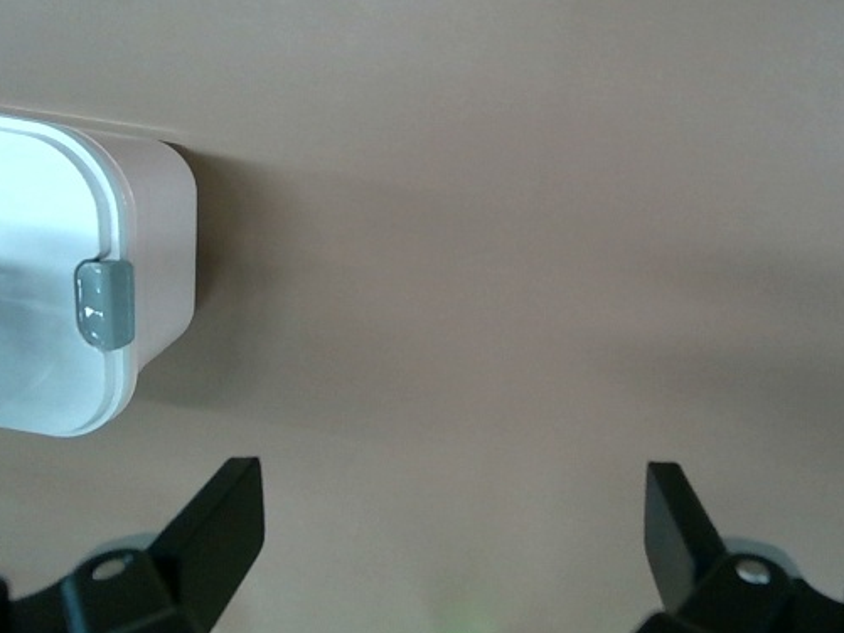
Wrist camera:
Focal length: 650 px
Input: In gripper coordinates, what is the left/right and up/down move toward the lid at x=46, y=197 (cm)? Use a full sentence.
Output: Move the gripper 30.4 cm to the left and 5.7 cm up.
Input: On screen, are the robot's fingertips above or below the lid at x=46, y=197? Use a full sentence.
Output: The robot's fingertips appear below the lid at x=46, y=197 in the shot.
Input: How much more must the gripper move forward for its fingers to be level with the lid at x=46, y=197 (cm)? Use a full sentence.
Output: Along where the gripper points, the separation between its tips and the lid at x=46, y=197 is 29.5 cm.
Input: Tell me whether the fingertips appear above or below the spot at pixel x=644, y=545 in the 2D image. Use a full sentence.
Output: The fingertips appear above the spot at pixel x=644, y=545 in the 2D image.
